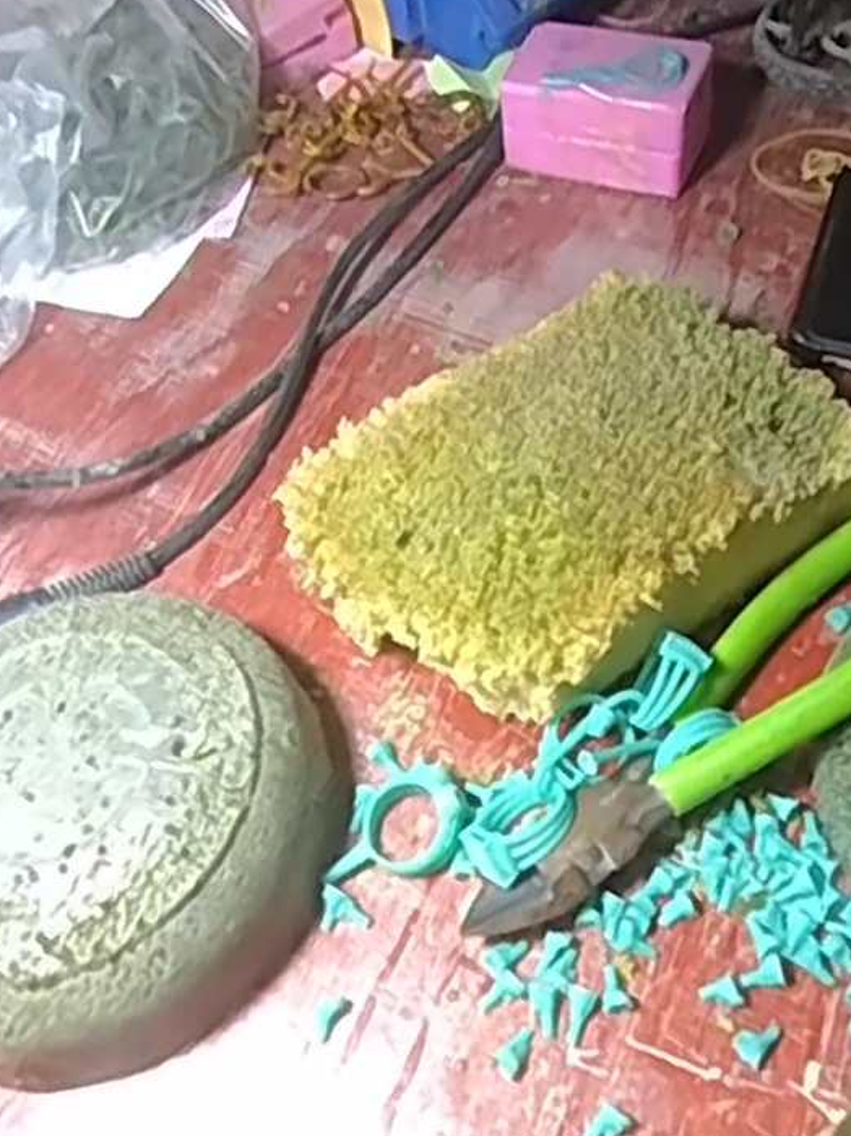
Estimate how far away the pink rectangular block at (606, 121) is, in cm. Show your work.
Endpoints: (500, 106), (713, 106)
True size ≈ 7.8 cm
Apparent size = 713 - 500 = 213 px
Focal length ≈ 1140 px
Depth = focal length * true size / apparent size = 1140 * 7.8 / 213 = 41.7 cm
